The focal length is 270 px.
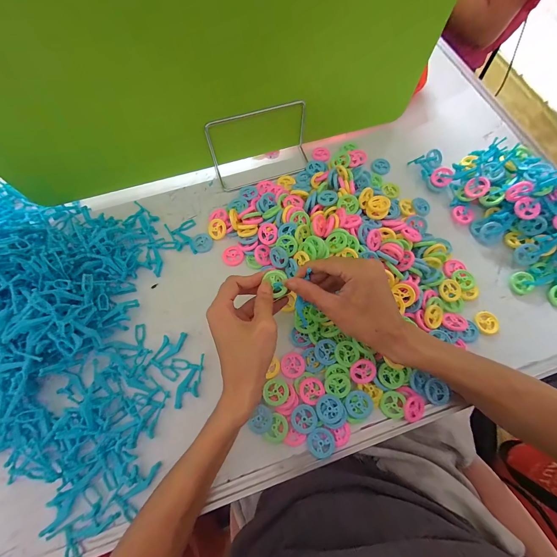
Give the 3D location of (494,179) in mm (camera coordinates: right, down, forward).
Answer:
(312, -144, 394)

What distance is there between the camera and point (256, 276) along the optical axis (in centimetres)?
28.9

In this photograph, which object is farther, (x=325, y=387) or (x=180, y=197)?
(x=180, y=197)

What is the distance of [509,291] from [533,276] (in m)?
0.038

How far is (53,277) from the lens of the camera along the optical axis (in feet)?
1.064

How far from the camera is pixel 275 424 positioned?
308 mm

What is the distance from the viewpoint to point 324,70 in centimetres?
52.9

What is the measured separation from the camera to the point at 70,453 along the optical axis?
0.967 ft

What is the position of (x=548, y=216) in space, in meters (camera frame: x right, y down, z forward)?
(0.363, -0.083, 0.365)

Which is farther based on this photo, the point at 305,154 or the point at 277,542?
the point at 305,154

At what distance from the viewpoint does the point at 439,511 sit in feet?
1.127

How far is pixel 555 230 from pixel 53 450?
26.24 inches

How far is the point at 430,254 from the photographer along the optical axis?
1.207ft

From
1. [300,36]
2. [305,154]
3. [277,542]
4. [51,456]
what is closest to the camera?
[51,456]

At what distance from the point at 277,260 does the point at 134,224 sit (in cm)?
22.2

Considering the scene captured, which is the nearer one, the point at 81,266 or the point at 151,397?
the point at 151,397

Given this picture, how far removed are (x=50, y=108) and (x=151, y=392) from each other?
14.90 inches

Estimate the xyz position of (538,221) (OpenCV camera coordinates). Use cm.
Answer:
(35.5, -7.9, 37.3)

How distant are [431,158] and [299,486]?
0.545m

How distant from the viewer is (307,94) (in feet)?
1.876

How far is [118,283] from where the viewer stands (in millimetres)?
362

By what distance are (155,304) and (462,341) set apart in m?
0.402

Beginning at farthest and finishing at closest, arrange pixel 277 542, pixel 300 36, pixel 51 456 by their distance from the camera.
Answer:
pixel 300 36 > pixel 277 542 > pixel 51 456
